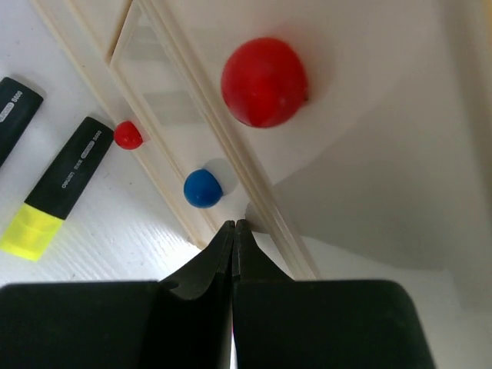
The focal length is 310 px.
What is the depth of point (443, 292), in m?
0.068
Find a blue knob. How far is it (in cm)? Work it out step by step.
Pixel: (202, 188)
Opposite edges: (191, 174), (212, 205)
Span in the image = sqrt((212 - 191)^2 + (205 - 174)^2) = 37 px
Actual span: about 1.8 cm
Distance from the camera = focal length * actual span / span in the image = 310 * 1.8 / 37 = 15.1 cm
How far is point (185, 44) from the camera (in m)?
0.090
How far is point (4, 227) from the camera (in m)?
0.203
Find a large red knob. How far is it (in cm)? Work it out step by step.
Pixel: (264, 82)
Opposite edges: (244, 44), (283, 122)
Span in the image = sqrt((283 - 244)^2 + (122 - 44)^2) = 87 px
Actual span: about 1.9 cm
Distance from the camera = focal length * actual span / span in the image = 310 * 1.9 / 87 = 6.8 cm
